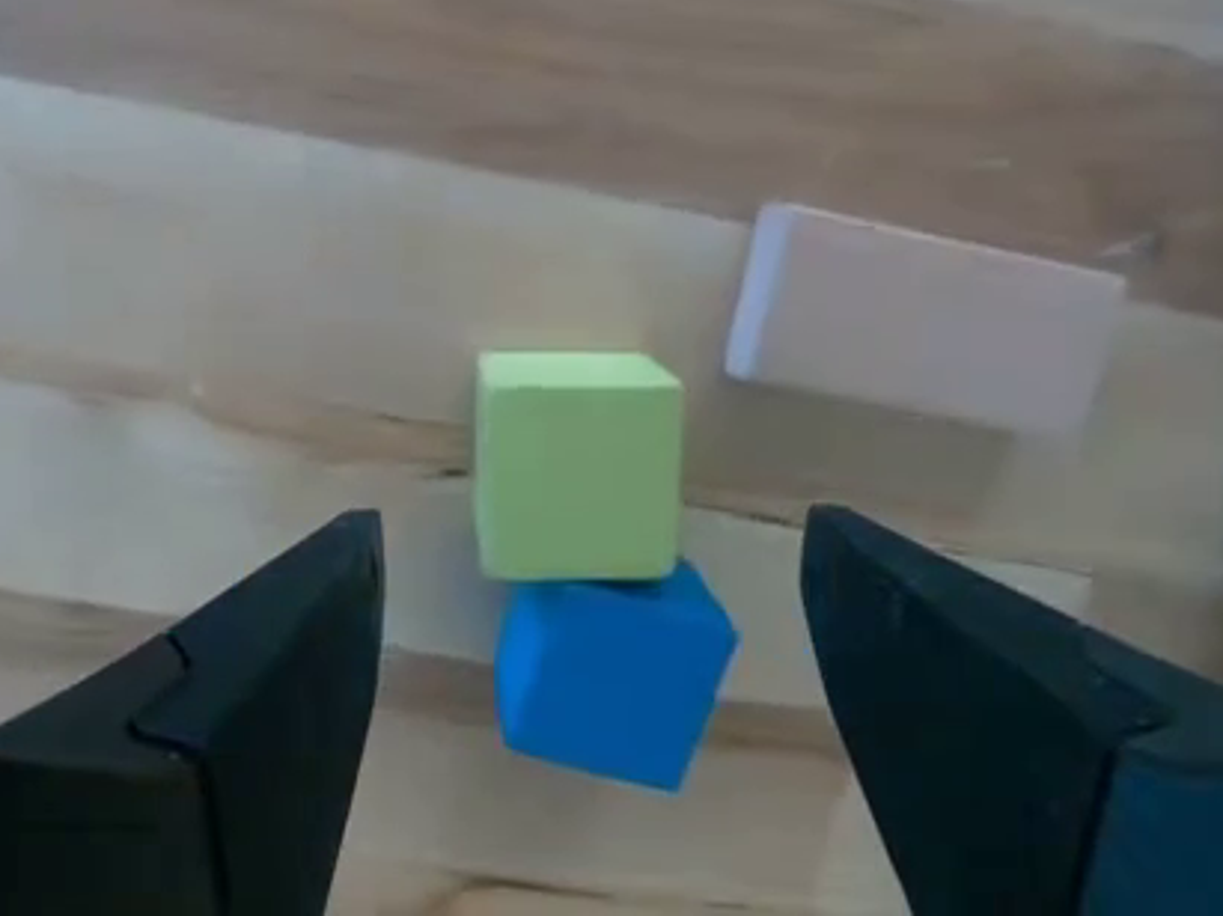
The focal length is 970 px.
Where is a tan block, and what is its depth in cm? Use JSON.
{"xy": [926, 316], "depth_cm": 16.0}
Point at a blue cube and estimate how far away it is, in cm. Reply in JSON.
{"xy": [617, 670], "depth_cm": 14.7}
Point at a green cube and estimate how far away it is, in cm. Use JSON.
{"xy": [578, 465], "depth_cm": 14.2}
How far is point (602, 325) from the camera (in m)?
0.171
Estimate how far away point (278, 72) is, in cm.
15.9
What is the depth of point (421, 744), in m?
0.184
